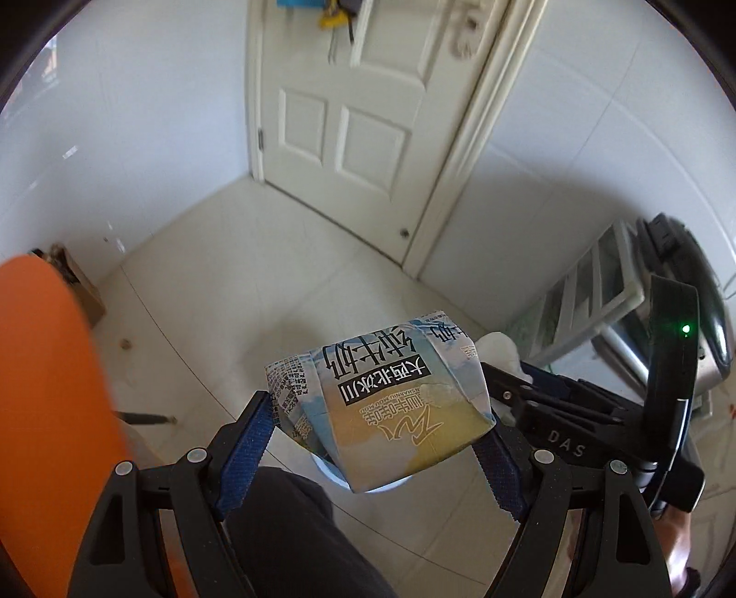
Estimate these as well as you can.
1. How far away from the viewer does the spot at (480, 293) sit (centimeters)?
Roughly 105 centimeters from the viewpoint.
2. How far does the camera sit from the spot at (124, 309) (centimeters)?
It's 88 centimeters away.
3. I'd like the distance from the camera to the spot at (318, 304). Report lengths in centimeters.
That's 104 centimeters.
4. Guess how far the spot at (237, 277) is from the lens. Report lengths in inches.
The depth is 41 inches.
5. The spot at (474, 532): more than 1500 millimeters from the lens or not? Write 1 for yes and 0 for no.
0
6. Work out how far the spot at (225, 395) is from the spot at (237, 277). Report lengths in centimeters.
I get 46 centimeters.
